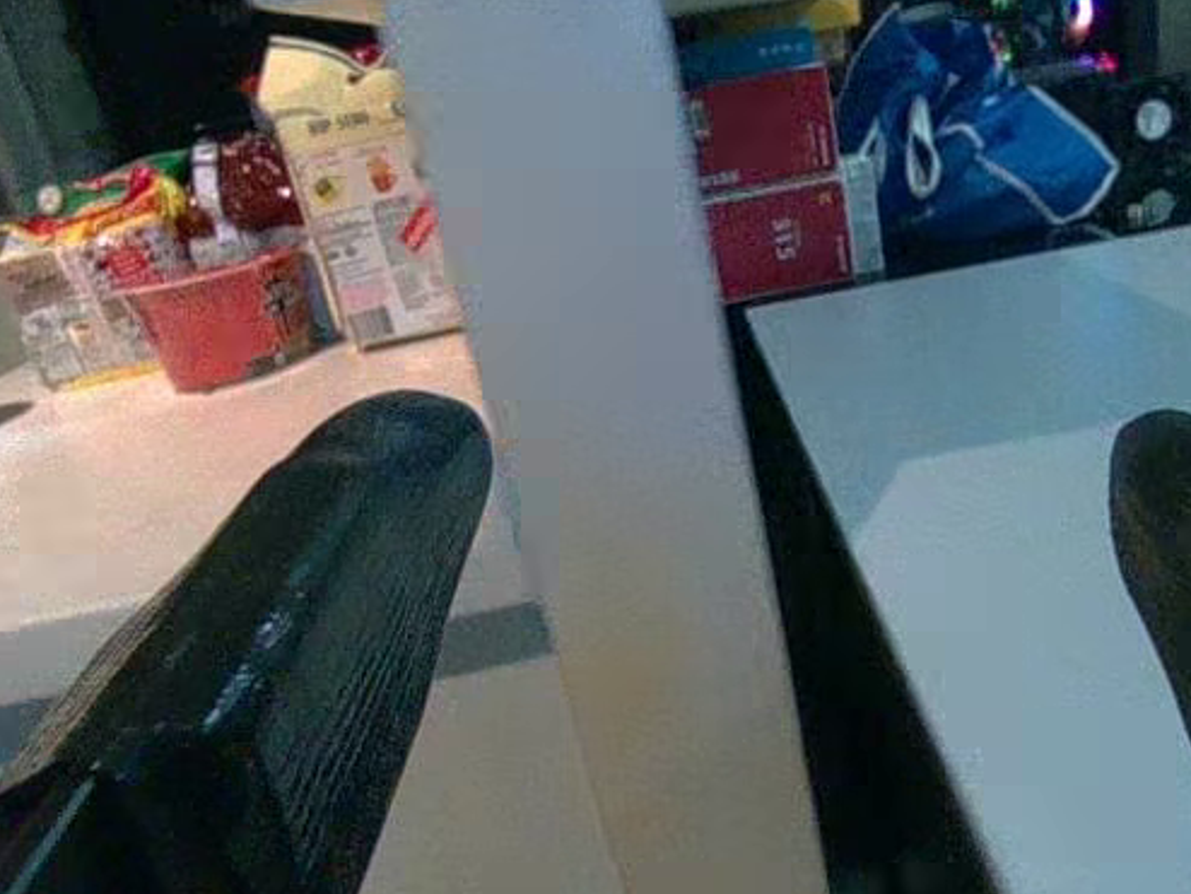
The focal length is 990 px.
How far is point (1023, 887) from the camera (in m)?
0.280
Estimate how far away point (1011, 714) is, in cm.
34.7
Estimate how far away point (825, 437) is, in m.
0.593
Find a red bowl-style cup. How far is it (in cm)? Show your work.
Location: (235, 324)
Edges: (212, 270), (242, 379)
Apparent span = sqrt((242 - 212)^2 + (379 - 270)^2) = 113 px
Real span: about 7.8 cm
Depth = focal length * real span / apparent span = 990 * 7.8 / 113 = 68.3 cm
